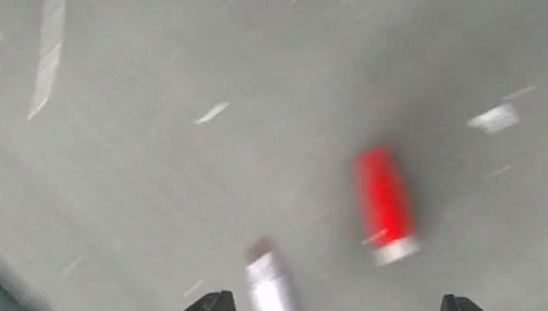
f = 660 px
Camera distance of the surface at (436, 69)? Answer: It's roughly 0.239 m from the lens.
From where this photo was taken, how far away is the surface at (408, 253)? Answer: The depth is 0.247 m.
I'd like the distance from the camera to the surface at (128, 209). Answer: Roughly 0.272 m.
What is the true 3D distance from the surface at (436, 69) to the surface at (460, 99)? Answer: Straight line: 0.014 m.
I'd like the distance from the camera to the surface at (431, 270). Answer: About 0.247 m from the camera.
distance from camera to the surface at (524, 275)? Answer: About 0.239 m from the camera.
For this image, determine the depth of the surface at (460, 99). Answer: Looks like 0.238 m.
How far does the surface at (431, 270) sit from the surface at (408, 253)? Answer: About 0.011 m, straight-line.
